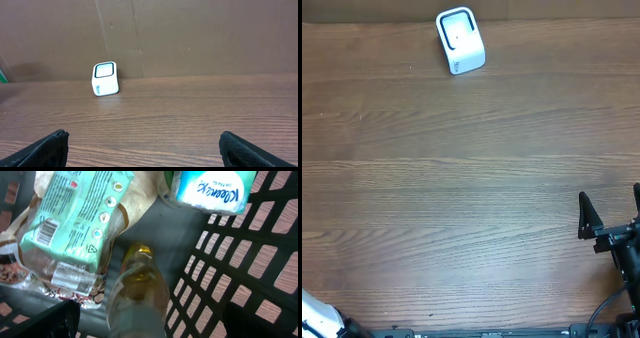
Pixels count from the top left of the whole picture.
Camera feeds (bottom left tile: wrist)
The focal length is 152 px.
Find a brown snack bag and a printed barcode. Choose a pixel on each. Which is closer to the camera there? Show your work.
Brown snack bag: pixel (70, 282), depth ≈ 19.3 cm
Printed barcode: pixel (46, 231), depth ≈ 15.4 cm
Comparison: 15.4 < 19.3
Answer: printed barcode
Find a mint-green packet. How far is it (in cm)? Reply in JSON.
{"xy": [79, 208], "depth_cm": 16.0}
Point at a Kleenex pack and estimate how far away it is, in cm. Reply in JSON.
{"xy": [212, 187], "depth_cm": 10.2}
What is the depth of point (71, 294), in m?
0.209
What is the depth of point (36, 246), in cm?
16.2
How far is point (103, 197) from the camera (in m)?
0.164
